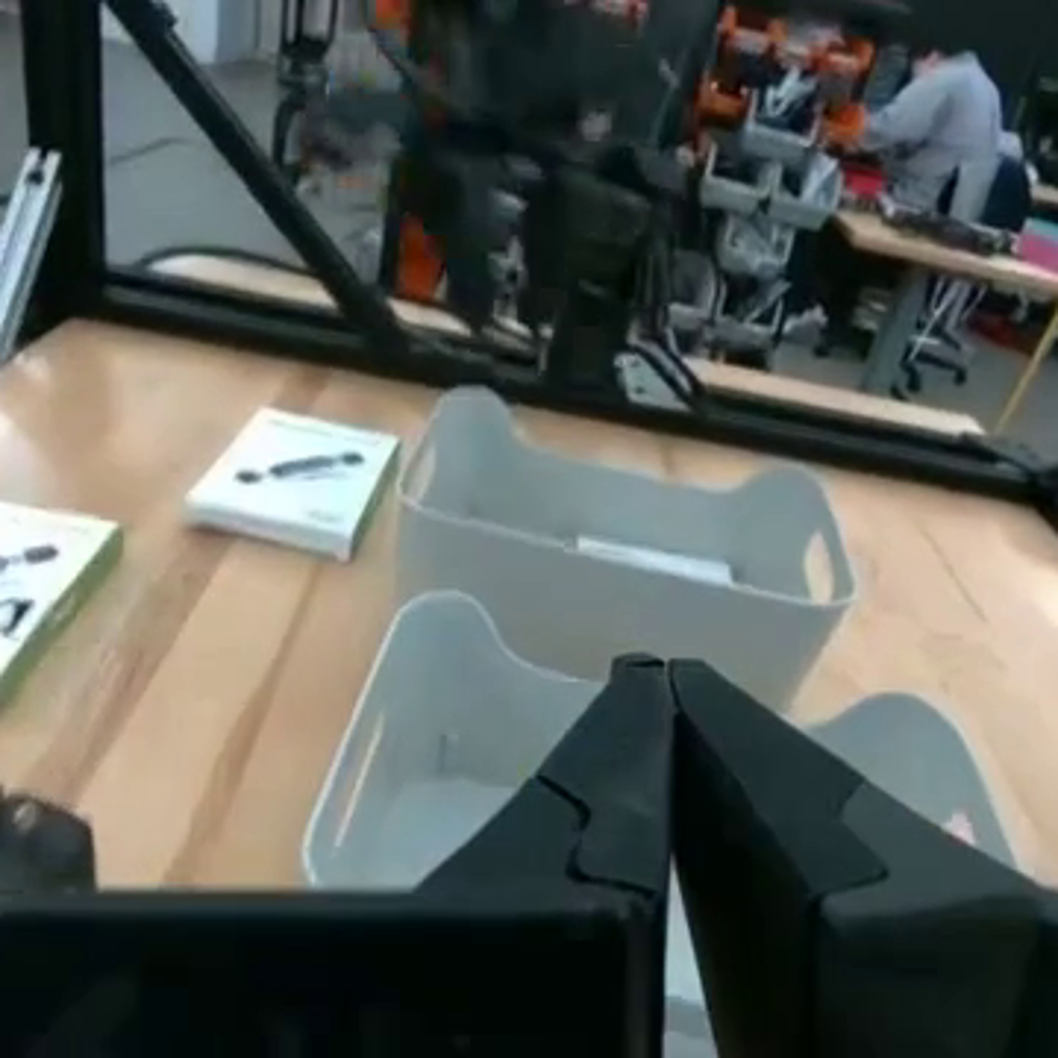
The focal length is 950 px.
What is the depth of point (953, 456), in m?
0.73
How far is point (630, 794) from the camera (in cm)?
7.1
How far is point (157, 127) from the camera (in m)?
3.49
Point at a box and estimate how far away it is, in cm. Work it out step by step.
Position in the image: (286, 489)
Edge pixels: (217, 461), (374, 499)
Apparent size = sqrt((374 - 217)^2 + (499 - 461)^2) = 162 px
Physical size: about 8.5 cm
Distance from the camera = focal length * physical size / apparent size = 950 * 8.5 / 162 = 49.8 cm
